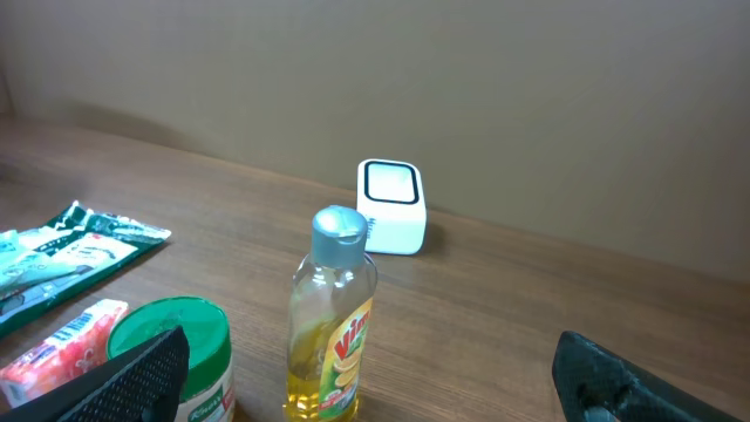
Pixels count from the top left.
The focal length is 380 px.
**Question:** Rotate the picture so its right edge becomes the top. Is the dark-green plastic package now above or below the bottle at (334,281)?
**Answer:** below

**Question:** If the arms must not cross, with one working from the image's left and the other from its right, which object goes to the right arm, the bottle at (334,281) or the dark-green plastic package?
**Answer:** the bottle

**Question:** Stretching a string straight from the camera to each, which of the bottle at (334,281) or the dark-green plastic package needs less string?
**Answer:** the bottle

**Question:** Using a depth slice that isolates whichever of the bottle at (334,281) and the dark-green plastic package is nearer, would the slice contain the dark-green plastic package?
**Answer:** no

